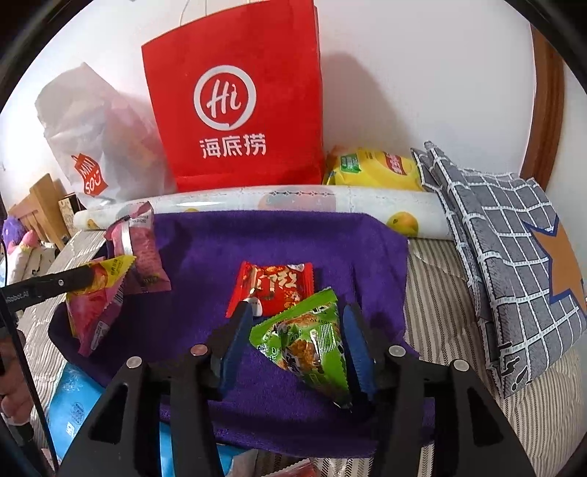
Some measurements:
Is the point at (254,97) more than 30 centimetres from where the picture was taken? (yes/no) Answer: no
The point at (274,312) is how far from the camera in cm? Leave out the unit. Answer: 17.2
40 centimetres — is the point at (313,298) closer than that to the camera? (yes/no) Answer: yes
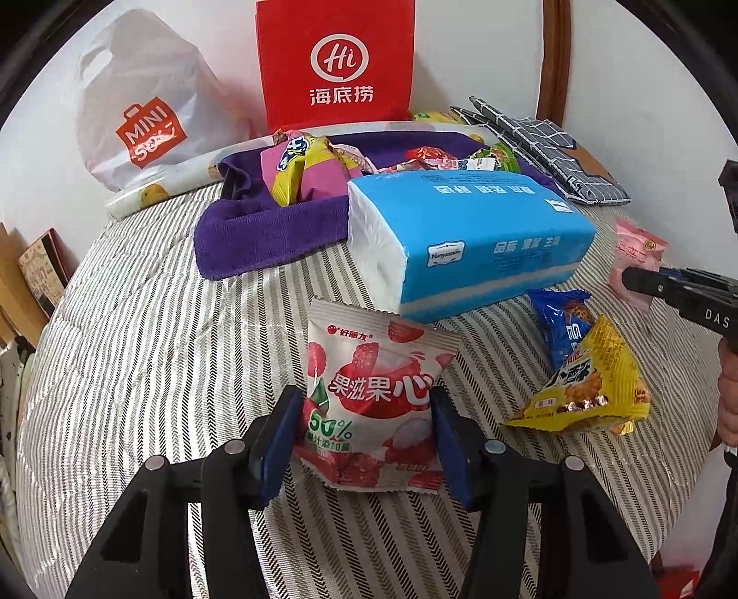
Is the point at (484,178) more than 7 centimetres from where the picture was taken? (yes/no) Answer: yes
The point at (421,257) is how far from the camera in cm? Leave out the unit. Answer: 11.3
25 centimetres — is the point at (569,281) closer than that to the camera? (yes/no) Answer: yes
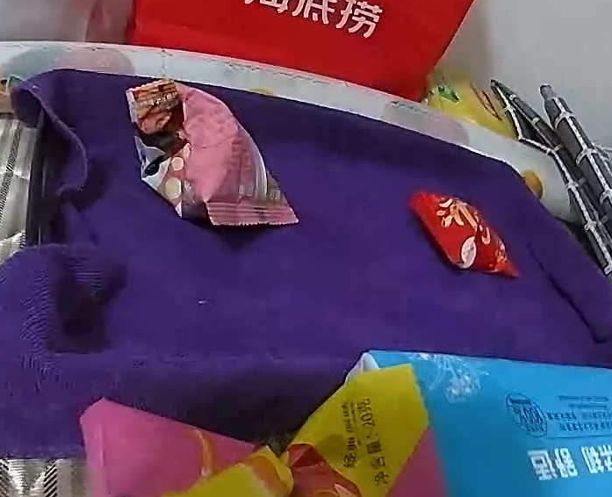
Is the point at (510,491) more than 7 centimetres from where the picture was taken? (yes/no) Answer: yes
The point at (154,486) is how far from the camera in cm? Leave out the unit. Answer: 10.8
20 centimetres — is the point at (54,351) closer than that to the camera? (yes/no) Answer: yes
